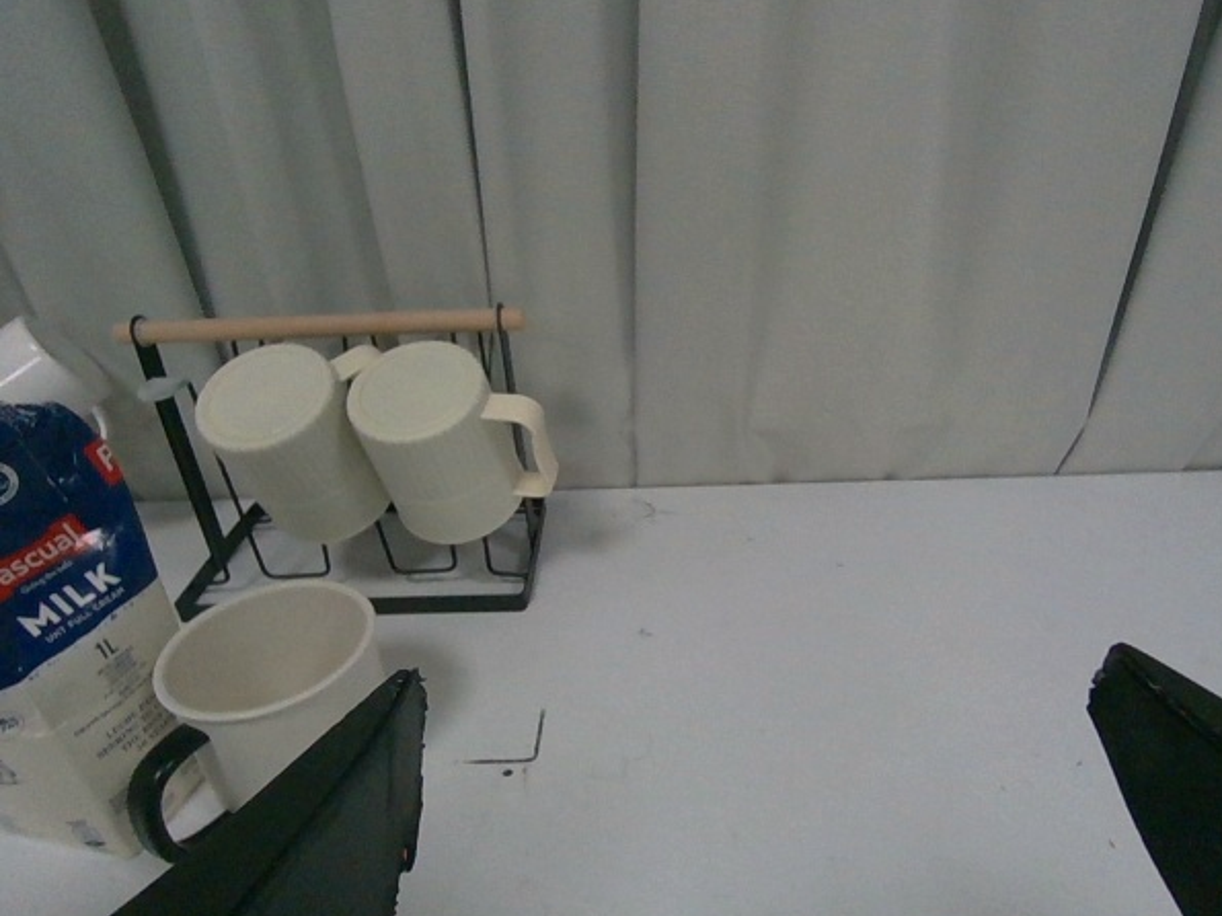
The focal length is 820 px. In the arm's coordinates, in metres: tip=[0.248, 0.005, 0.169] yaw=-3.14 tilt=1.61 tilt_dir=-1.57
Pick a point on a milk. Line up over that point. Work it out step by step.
Milk: pixel (77, 606)
Going straight down, the gripper lands: below the image
Offset right in the image ≈ -0.243 m
Offset up in the image ≈ 0.185 m
Image right, in the arm's axes = (cos(yaw), sin(yaw)) = (cos(-3.14), sin(-3.14)) = (-1.000, -0.002)
Image up, in the arm's axes = (-sin(yaw), cos(yaw)) = (0.002, -1.000)
Move = offset right × image right + offset up × image up = -0.243 × (-1.000, -0.002) + 0.185 × (0.002, -1.000) = (0.243, -0.185) m
Goal = tip + move = (0.248, 0.005) + (0.243, -0.185) = (0.491, -0.180) m
Length of the move = √(0.243² + (-0.185)²) = 0.305 m
Lined up to begin with (within 0.02 m)? 0.305 ≥ 0.02, so no
